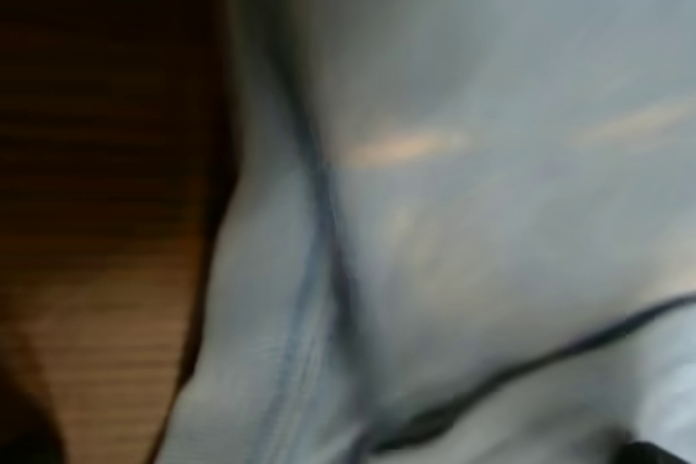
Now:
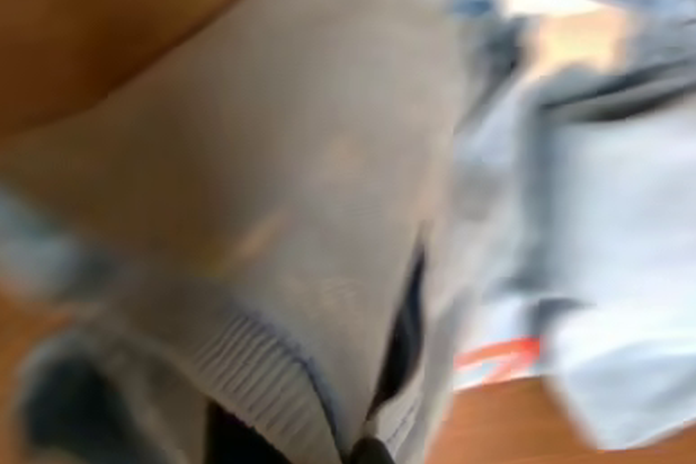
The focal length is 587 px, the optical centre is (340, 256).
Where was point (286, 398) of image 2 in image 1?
moved
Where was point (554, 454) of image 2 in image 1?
out of view
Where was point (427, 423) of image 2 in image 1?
out of view
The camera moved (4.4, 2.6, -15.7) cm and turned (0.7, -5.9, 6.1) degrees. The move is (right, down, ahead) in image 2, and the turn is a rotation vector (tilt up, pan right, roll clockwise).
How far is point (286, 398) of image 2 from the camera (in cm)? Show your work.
Match in image 1: it moved, so can't triangulate
Depth by eye ~ 8.3 cm
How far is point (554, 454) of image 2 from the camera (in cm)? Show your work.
Match in image 1: out of view, so can't triangulate
Depth by eye ~ 33.9 cm
